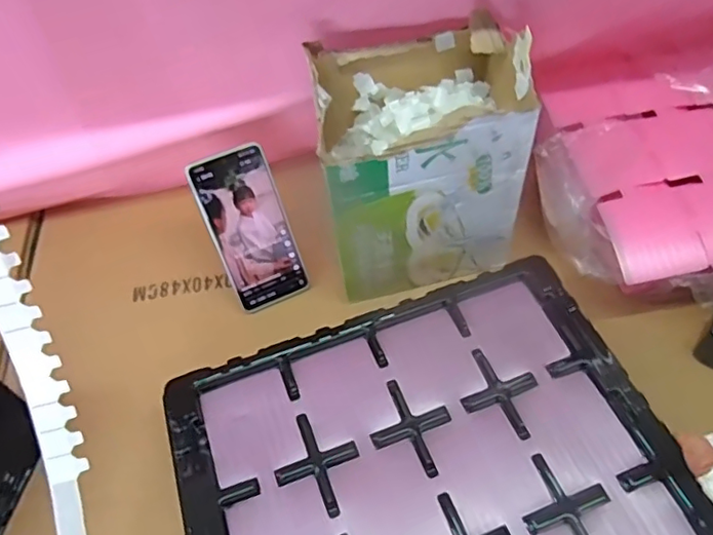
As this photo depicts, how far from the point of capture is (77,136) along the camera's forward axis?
2.276 ft

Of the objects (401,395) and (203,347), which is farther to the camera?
(203,347)

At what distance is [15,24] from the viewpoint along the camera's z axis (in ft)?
1.938

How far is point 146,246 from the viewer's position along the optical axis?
28.42 inches

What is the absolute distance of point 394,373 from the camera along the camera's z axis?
532 mm

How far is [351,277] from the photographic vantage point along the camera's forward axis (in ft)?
2.045

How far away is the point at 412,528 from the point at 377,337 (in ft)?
0.560

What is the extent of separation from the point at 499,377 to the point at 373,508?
15.5 centimetres

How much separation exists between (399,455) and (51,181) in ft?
1.679

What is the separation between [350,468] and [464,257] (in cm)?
26.5

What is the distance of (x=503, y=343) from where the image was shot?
54.1cm

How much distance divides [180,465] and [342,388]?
0.481ft

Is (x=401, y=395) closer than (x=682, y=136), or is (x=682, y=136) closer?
(x=401, y=395)

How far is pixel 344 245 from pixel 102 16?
1.133 ft

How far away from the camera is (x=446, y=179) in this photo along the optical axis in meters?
0.533

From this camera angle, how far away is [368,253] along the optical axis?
1.940 ft

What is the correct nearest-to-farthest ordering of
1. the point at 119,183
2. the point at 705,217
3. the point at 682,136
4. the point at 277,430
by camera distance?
the point at 277,430, the point at 705,217, the point at 682,136, the point at 119,183

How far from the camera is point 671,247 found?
21.86 inches

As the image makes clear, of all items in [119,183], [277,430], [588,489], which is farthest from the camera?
[119,183]

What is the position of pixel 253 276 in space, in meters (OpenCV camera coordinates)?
(-0.109, 0.010, 0.644)

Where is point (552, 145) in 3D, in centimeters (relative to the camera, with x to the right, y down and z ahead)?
(20.9, -13.0, 62.7)

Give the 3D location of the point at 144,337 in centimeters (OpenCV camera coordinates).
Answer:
(-22.5, 7.4, 64.4)

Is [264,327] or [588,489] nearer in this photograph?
[588,489]
